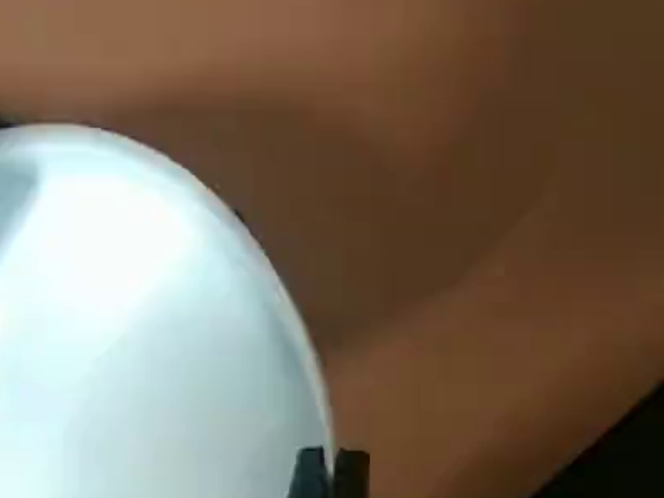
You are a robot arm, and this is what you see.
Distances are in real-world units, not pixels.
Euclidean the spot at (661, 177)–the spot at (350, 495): 32.2 cm
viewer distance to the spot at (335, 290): 33.2 cm
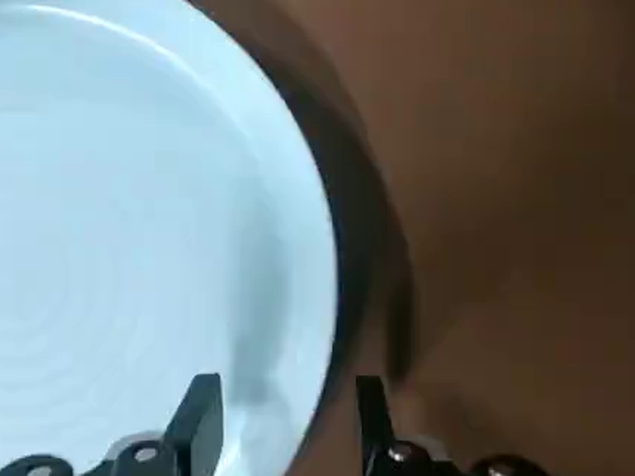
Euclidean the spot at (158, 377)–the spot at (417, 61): 12.4 cm
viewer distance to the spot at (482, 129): 17.8 cm
